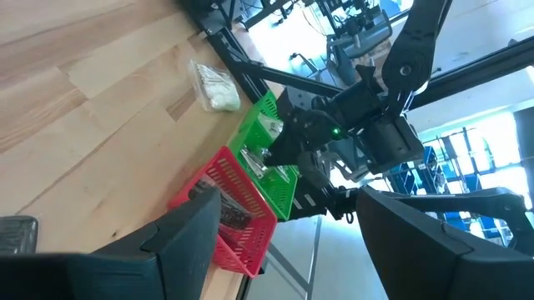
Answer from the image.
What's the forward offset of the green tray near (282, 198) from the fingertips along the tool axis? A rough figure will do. roughly 13in
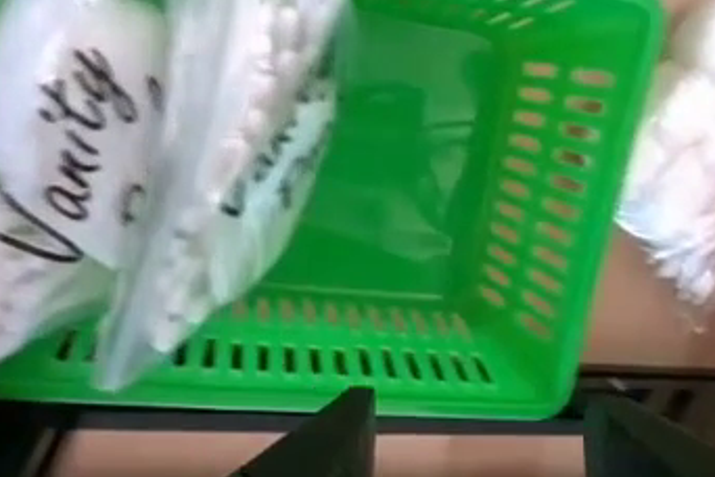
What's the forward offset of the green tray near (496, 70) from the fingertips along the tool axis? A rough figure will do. roughly 5in
